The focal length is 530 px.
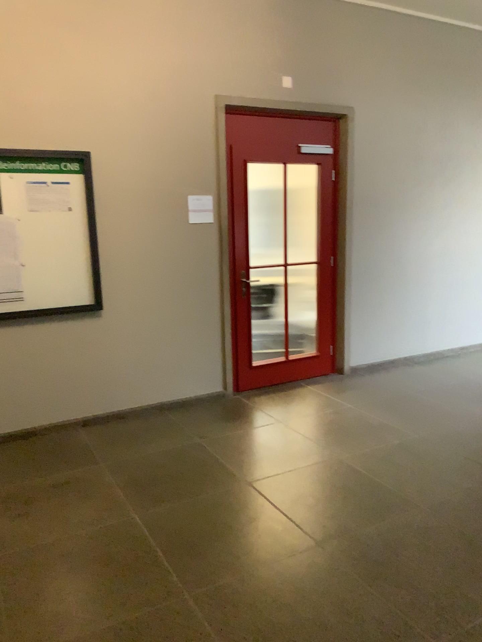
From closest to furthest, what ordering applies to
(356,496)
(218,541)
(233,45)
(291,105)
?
1. (218,541)
2. (356,496)
3. (233,45)
4. (291,105)

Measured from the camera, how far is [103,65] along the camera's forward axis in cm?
373

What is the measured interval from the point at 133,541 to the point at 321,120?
376 centimetres

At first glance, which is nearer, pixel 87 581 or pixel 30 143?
pixel 87 581

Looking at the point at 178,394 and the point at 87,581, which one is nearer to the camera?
the point at 87,581

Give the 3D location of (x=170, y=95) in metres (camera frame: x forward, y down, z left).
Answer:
(3.99, -1.64, 0.52)

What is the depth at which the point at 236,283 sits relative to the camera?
4.48 meters

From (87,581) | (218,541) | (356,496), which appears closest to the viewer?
(87,581)

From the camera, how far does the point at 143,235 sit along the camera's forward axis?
4055 millimetres

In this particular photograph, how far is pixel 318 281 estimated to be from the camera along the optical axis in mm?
4949

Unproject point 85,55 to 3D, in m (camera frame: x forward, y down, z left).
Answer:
(3.66, -1.79, 1.07)

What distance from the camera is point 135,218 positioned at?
4008 mm

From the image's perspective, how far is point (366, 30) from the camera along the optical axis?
473 centimetres

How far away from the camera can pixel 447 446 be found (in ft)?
11.5

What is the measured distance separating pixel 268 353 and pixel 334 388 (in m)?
0.67

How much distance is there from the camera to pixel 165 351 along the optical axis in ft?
14.0

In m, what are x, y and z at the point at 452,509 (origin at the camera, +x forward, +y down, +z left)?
(2.77, 1.02, -1.10)

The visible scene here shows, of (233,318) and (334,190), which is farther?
(334,190)

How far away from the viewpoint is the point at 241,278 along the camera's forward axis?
4.51 m

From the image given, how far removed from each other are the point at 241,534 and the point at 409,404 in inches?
88.0

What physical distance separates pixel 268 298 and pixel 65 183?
6.49 ft

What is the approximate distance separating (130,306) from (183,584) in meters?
2.28

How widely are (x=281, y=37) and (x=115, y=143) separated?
171 centimetres
